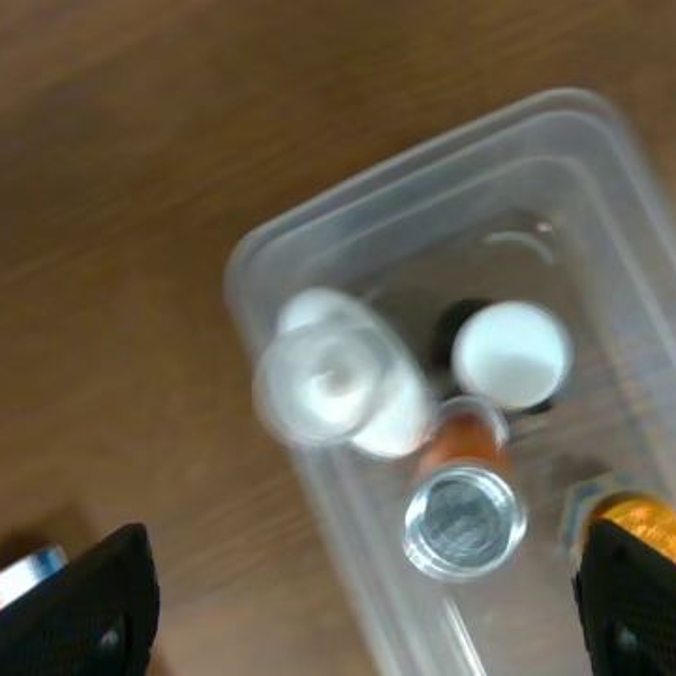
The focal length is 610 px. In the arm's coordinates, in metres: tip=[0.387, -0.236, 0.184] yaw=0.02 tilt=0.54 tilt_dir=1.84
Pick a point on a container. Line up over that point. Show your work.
Container: pixel (515, 213)
Where the gripper would land: (406, 486)
Offset right in the picture ~ 0.038 m
Offset up in the picture ~ 0.105 m
Picture right, in the arm's axes = (cos(yaw), sin(yaw)) = (cos(0.02), sin(0.02)) = (1.000, 0.020)
Picture up, in the arm's axes = (-sin(yaw), cos(yaw)) = (-0.020, 1.000)
Move = offset right * picture right + offset up * picture up = 0.038 * (1.000, 0.020) + 0.105 * (-0.020, 1.000) = (0.036, 0.106) m
Goal = tip + move = (0.387, -0.236) + (0.036, 0.106) = (0.423, -0.130) m
Distance to move = sqrt(0.036**2 + 0.106**2) = 0.112 m
Lined up before the move (within 0.02 m)? 0.112 >= 0.02, so no
